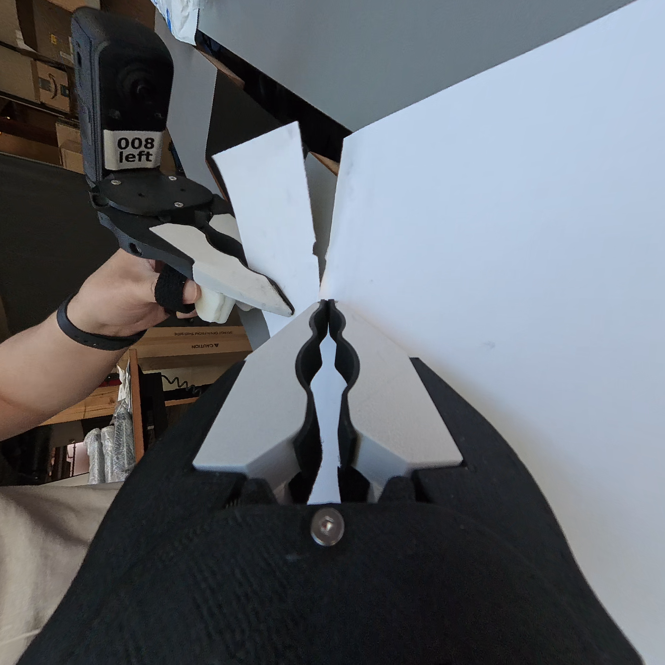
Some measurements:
pixel (223, 311) vs pixel (358, 400) closest	Pixel (358, 400)
sensor-to-pixel (233, 231) distance	202 mm
sensor-to-pixel (98, 351) distance	270 mm
